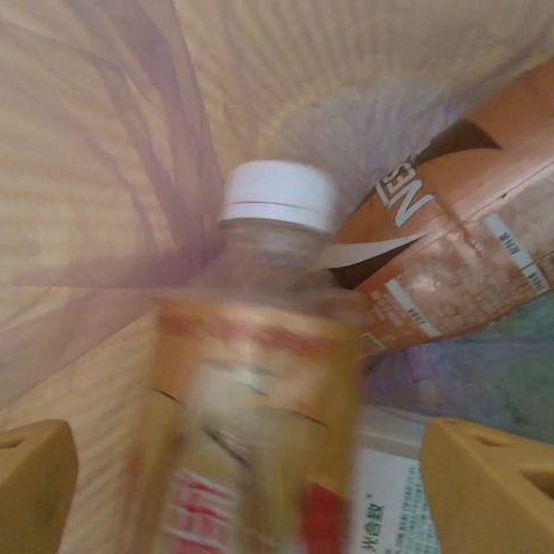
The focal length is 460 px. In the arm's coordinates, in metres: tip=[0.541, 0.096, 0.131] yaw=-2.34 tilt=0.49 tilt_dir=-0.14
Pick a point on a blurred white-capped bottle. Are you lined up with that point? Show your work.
Blurred white-capped bottle: at (256, 382)
Where the gripper would land: (263, 422)
Offset right in the image ≈ -0.002 m
Offset up in the image ≈ 0.008 m
Image right, in the arm's axes = (cos(yaw), sin(yaw)) = (cos(-2.34), sin(-2.34)) = (-0.696, -0.718)
Image up, in the arm's axes = (-sin(yaw), cos(yaw)) = (0.718, -0.696)
Move = offset right * image right + offset up * image up = -0.002 * (-0.696, -0.718) + 0.008 * (0.718, -0.696) = (0.007, -0.004) m
New position = tip + move = (0.541, 0.096) + (0.007, -0.004) = (0.548, 0.092) m
Distance to move = sqrt(0.007^2 + (-0.004)^2) = 0.008 m
Lined up (within 0.02 m)? 0.008 < 0.02, so yes
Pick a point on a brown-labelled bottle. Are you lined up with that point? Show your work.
Brown-labelled bottle: at (487, 231)
Where the gripper would land: (263, 422)
Offset right in the image ≈ 0.053 m
Offset up in the image ≈ 0.043 m
Image right, in the arm's axes = (cos(yaw), sin(yaw)) = (cos(-2.34), sin(-2.34)) = (-0.696, -0.718)
Image up, in the arm's axes = (-sin(yaw), cos(yaw)) = (0.718, -0.696)
Move = offset right * image right + offset up * image up = 0.053 * (-0.696, -0.718) + 0.043 * (0.718, -0.696) = (-0.006, -0.068) m
New position = tip + move = (0.541, 0.096) + (-0.006, -0.068) = (0.535, 0.028) m
Distance to move = sqrt((-0.006)^2 + (-0.068)^2) = 0.068 m
Lined up (within 0.02 m)? 0.068 >= 0.02, so no
